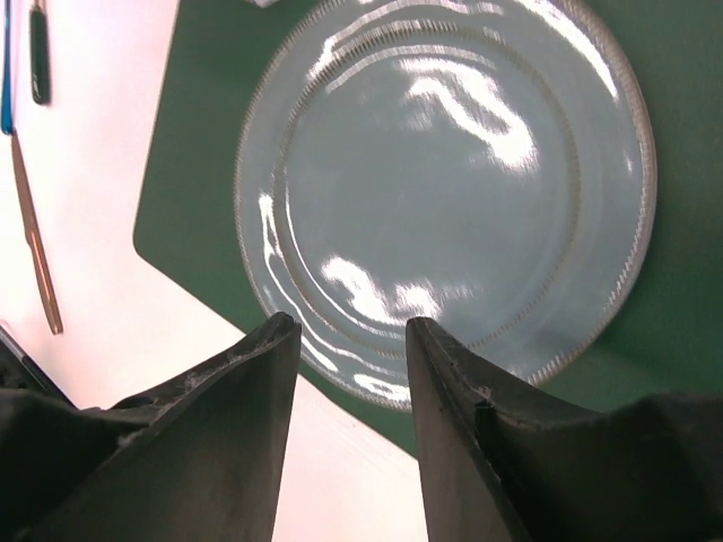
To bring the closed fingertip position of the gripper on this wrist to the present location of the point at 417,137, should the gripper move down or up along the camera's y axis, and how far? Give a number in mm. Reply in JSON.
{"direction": "up", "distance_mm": 85}

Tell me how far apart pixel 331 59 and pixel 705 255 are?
19.8 centimetres

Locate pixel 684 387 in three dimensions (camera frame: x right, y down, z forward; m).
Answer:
(0.137, 0.051, 0.185)

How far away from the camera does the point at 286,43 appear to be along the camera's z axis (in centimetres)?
24.7

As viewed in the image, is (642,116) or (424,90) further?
(424,90)

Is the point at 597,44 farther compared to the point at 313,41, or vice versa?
the point at 313,41

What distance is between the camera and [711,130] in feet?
0.563

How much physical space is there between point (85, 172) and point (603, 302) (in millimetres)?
422

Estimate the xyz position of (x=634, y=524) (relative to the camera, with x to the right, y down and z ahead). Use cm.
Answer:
(2.2, 2.0, 3.5)

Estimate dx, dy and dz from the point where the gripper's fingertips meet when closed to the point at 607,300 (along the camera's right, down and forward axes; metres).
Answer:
(0.106, -0.005, 0.034)

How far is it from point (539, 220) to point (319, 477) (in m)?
0.216

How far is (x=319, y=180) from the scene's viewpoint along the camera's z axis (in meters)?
0.259

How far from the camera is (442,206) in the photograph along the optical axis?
0.224 metres

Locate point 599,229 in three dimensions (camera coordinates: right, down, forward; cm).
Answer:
(10.1, -1.6, 18.5)

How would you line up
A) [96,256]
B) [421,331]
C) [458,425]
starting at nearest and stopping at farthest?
[458,425] → [421,331] → [96,256]

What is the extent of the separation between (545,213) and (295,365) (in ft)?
0.427

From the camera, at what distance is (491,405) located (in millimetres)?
71

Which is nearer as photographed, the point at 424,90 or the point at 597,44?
the point at 597,44

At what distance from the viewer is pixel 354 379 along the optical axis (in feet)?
0.828

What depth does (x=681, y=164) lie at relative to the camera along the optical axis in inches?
6.97

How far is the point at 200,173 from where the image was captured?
1.050 ft

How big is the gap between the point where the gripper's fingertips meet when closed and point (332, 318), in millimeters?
114

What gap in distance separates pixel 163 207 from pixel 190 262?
51 millimetres

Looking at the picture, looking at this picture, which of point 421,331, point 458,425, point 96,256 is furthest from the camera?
point 96,256

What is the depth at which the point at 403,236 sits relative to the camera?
9.32 inches

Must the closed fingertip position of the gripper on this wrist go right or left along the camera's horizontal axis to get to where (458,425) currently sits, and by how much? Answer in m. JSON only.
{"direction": "right", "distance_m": 0.020}

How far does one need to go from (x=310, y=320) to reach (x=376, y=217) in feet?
0.245
